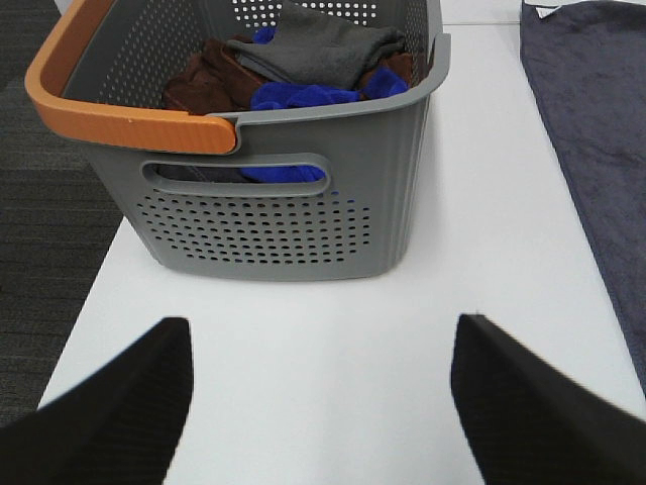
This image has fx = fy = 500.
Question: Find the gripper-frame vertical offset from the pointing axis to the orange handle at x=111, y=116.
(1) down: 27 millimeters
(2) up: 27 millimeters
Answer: (2)

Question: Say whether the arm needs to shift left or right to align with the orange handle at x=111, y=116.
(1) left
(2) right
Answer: (1)

